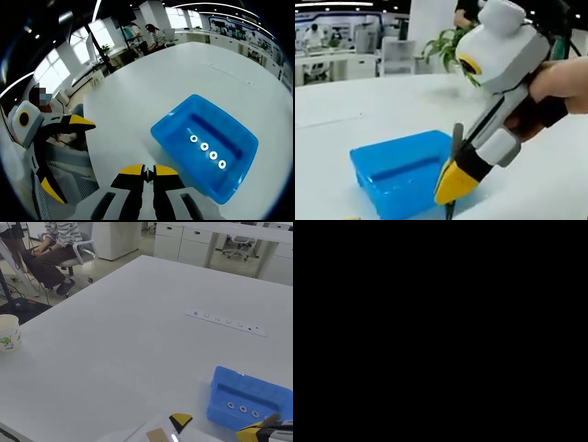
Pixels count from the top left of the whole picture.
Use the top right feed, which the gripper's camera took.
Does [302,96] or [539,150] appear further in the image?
[302,96]

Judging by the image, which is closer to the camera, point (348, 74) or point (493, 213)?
point (493, 213)

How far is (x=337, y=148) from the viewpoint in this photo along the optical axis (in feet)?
1.294

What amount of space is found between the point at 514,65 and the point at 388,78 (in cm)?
104.9

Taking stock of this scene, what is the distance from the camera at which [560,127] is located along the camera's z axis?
583mm

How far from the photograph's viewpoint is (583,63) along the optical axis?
0.153m

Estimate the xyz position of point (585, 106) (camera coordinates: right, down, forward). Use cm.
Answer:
(13.7, -0.5, 17.1)

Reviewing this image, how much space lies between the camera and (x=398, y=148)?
0.337m

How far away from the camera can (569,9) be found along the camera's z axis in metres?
1.557

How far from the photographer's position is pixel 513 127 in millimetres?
179

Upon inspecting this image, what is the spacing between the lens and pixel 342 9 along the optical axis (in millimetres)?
4612

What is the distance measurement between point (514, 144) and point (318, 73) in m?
4.513

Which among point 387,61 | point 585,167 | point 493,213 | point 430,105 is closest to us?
point 493,213

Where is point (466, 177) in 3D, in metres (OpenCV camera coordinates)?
(0.021, 0.058, 0.177)

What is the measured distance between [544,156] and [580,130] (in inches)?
10.63

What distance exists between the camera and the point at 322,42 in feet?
14.530

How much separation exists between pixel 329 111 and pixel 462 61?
0.544 m
